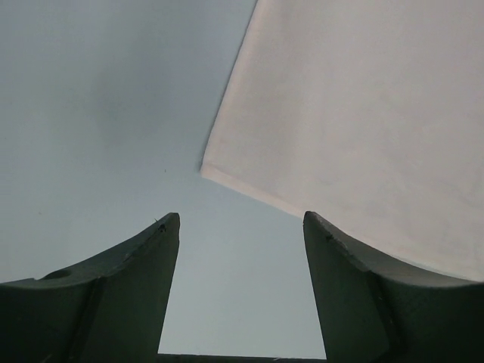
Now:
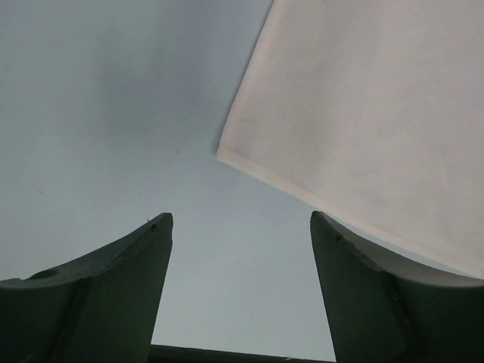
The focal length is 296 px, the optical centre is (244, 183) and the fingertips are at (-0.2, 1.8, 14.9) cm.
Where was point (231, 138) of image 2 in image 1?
[213, 157]
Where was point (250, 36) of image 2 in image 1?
[224, 71]
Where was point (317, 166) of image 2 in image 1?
[289, 178]
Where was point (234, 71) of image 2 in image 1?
[213, 100]
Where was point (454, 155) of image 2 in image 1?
[408, 163]
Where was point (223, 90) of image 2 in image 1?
[203, 116]
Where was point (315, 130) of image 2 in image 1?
[286, 147]
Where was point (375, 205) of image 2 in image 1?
[343, 209]
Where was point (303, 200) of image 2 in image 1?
[280, 208]
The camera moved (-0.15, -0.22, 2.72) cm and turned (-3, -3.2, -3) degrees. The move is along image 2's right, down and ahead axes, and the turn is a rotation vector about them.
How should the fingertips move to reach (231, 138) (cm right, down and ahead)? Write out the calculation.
Same point in image 1: (213, 157)
Lens distortion: small
With the camera's turn undone = (213, 157) rotated by (3, 3.2, 3) degrees = (231, 140)
Parallax in y = 140 − 138 = 2 px, too small to triangulate
Depth by eye ≈ 20.5 cm
Right of the camera = (x − centre x) × depth / focal length = (231 − 244) × 20.5 / 296 = -0.9 cm
Down from the camera = (y − centre y) × depth / focal length = (138 − 183) × 20.5 / 296 = -3.1 cm
From the fingertips = (right, down, depth) − fingertips = (-0.9, -3.1, 20.5) − (-0.2, 1.8, 14.9) = (-0.7, -4.9, 5.6) cm
Between the fingers? no
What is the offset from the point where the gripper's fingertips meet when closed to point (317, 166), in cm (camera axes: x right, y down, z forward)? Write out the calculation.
Same point in image 1: (289, 178)
Lens distortion: small
With the camera's turn undone = (289, 178) rotated by (3, 3.2, 3) degrees = (307, 165)
Parallax in x = 307 − 317 = -10 px
Pixels from centre = 307 − 244 = 63 px
Depth = (focal length × move right − pixels from centre × move ahead) / parallax = (296 × (-0.15) − 63 × 2.72) / (-10) = (-44.4 − 171.36) / (-10) = -215.76 / (-10) = 21.6 cm
Right of the camera = (x − centre x) × depth / focal length = (317 − 244) × 21.6 / 296 = 5.3 cm
Down from the camera = (y − centre y) × depth / focal length = (166 − 183) × 21.6 / 296 = -1.2 cm
From the fingertips = (right, down, depth) − fingertips = (5.3, -1.2, 21.6) − (-0.2, 1.8, 14.9) = (5.5, -3.0, 6.7) cm
Between the fingers? no
